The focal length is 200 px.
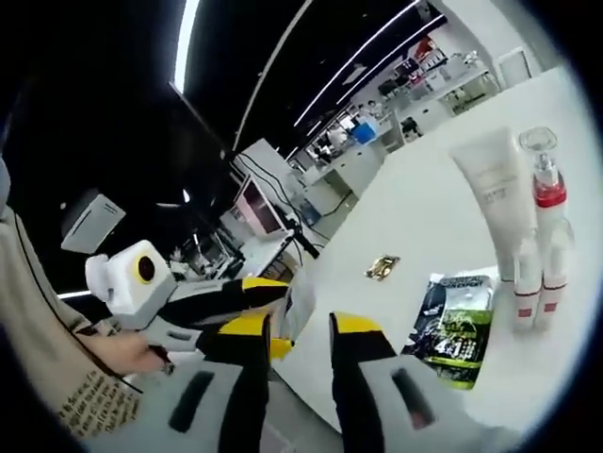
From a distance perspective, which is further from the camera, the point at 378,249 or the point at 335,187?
the point at 335,187

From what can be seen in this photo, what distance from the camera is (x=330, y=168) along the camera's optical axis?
3.325 m

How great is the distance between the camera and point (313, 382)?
0.839ft

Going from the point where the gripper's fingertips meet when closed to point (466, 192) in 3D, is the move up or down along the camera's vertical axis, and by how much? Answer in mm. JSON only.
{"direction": "up", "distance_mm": 130}

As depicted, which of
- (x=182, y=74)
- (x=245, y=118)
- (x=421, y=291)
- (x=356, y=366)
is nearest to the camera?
(x=356, y=366)

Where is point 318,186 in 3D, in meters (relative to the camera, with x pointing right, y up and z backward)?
(0.405, 0.804, -3.940)

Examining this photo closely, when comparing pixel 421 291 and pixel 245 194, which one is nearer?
pixel 421 291

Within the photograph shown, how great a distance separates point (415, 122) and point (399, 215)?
6.816 ft

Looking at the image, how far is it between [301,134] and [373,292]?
569.5 cm

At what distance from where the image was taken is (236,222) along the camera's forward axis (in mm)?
4962

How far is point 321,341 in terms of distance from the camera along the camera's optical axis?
0.340m

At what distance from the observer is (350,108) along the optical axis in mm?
4843

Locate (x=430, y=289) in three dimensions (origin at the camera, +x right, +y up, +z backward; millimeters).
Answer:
(199, -96, -242)

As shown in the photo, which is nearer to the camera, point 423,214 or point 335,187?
point 423,214

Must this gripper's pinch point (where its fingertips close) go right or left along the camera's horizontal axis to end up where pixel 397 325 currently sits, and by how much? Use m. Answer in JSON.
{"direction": "right", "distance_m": 0.136}

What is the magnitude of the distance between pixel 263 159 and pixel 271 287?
196.17 inches

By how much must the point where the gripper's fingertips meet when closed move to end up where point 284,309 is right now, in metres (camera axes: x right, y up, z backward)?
(-0.023, -0.010, -0.019)

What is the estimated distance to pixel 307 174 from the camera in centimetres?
393.5

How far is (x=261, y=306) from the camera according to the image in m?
0.187

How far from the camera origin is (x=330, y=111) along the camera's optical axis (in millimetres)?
5087

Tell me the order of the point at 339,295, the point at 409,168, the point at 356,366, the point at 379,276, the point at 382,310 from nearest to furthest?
the point at 356,366
the point at 382,310
the point at 379,276
the point at 339,295
the point at 409,168

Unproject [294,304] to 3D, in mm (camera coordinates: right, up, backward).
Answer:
(-3, -61, -146)

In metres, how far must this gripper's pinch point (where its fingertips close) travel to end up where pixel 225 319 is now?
0.114

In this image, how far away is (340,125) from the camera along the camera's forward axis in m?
5.129

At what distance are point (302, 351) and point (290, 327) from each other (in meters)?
0.283

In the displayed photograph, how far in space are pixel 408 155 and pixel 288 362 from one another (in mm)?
956

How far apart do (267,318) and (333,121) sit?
601.4cm
